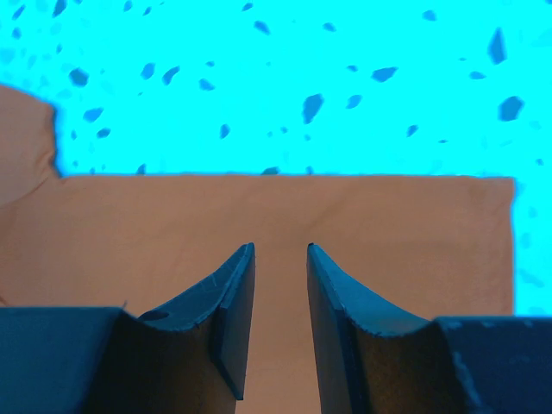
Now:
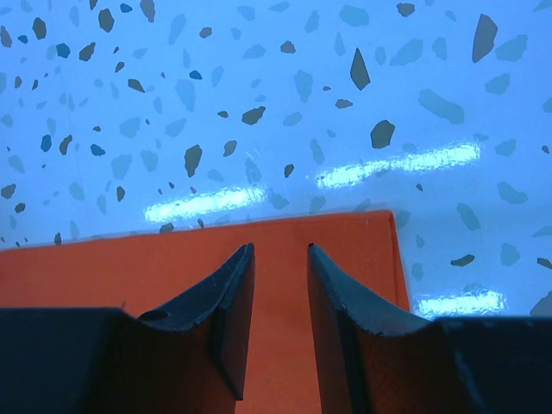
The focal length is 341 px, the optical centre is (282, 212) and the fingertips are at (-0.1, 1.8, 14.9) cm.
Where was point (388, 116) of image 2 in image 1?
[519, 93]
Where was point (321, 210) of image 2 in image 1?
[438, 171]
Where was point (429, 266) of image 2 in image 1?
[538, 237]
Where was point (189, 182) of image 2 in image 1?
[305, 129]
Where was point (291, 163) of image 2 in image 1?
[415, 124]
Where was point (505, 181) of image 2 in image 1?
out of view
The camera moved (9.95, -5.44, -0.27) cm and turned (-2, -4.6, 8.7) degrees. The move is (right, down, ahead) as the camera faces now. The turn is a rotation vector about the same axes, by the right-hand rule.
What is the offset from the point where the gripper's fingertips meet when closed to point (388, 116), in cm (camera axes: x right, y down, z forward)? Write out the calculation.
Same point in image 1: (519, 93)
Lens distortion: small
With the camera's turn undone = (519, 93) rotated by (2, 4.6, -8.7) degrees = (542, 32)
Shift in x = 542 - 388 = 154 px
Pixels from centre = 542 - 282 = 260 px
Depth = (focal length * move right - pixels from centre * move ahead) / shift = (341 * 9.95 - 260 * (-0.27)) / 154 = (3392.95 - (-70.2)) / 154 = 3463.15 / 154 = 22.5 cm
Right of the camera = (x - centre x) * depth / focal length = (388 - 282) * 22.5 / 341 = 7.0 cm
Down from the camera = (y - centre y) * depth / focal length = (116 - 212) * 22.5 / 341 = -6.3 cm
Offset = (right, down, depth) - fingertips = (7.0, -6.3, 22.5) - (-0.1, 1.8, 14.9) = (7.1, -8.1, 7.6) cm
Would the fingertips close on that exact spot? no
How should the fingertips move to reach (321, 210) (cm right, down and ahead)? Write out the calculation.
Same point in image 1: (438, 171)
Lens distortion: small
With the camera's turn undone = (438, 171) rotated by (2, 4.6, -8.7) degrees = (464, 131)
Shift in x = 464 - 321 = 143 px
Pixels from centre = 464 - 282 = 182 px
Depth = (focal length * move right - pixels from centre * move ahead) / shift = (341 * 9.95 - 182 * (-0.27)) / 143 = (3392.95 - (-49.14)) / 143 = 3442.09 / 143 = 24.1 cm
Right of the camera = (x - centre x) * depth / focal length = (321 - 282) * 24.1 / 341 = 2.8 cm
Down from the camera = (y - centre y) * depth / focal length = (210 - 212) * 24.1 / 341 = -0.1 cm
Offset = (right, down, depth) - fingertips = (2.8, -0.1, 24.1) - (-0.1, 1.8, 14.9) = (2.9, -1.9, 9.2) cm
Would the fingertips close on that exact spot? no
